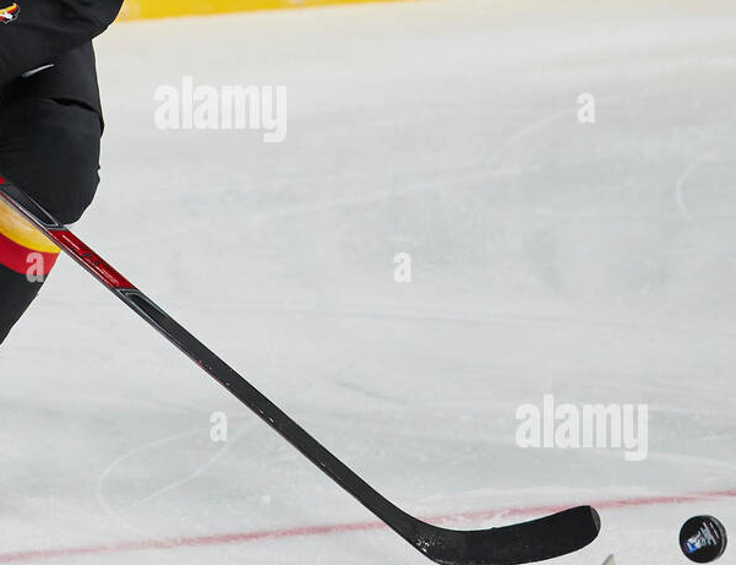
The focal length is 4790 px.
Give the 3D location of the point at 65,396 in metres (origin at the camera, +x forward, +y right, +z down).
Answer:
(7.85, -0.50, 0.19)

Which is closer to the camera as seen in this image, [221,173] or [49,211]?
[49,211]

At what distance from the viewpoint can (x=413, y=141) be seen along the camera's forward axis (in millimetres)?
10676

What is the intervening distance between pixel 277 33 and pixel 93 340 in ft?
13.1

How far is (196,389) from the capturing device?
313 inches

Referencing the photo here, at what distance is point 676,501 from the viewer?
7215mm

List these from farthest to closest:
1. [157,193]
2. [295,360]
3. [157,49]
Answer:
[157,49], [157,193], [295,360]

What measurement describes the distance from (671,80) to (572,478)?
438 centimetres

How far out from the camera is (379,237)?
950cm

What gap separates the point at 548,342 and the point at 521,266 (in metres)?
0.74

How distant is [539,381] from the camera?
26.6ft

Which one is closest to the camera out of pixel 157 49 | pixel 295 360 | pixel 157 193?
pixel 295 360

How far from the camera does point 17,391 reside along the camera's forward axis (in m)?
7.88

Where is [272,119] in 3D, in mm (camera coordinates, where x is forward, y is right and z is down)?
(10868, -217, -370)

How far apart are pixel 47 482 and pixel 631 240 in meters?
2.61

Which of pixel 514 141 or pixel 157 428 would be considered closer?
pixel 157 428

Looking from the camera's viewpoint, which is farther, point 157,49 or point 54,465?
point 157,49

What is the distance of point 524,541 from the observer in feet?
21.4

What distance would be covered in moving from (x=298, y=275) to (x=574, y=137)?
1828 mm

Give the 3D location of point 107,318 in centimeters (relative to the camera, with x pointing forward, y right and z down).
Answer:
(856, -47, 6)

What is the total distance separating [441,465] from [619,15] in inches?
217

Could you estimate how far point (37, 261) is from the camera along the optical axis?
695 cm

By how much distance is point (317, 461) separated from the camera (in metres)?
6.47
